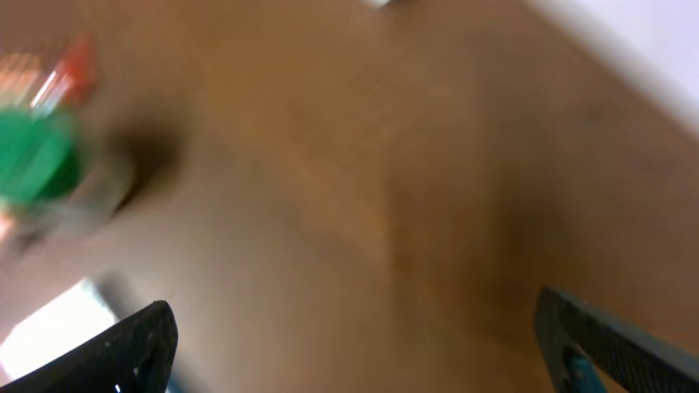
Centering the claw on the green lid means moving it 17.4 cm to the left and 0.5 cm up.
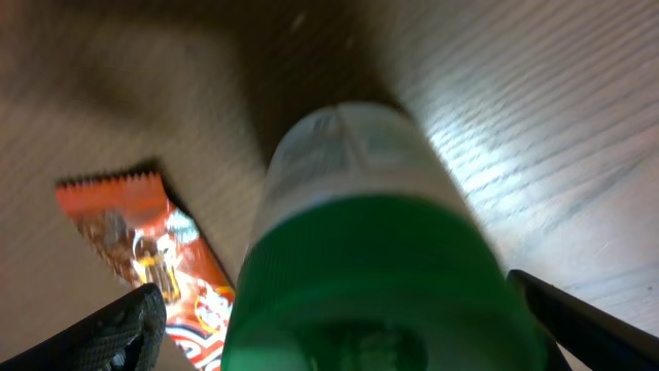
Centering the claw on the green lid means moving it 0.8 cm to the right and 3.1 cm up.
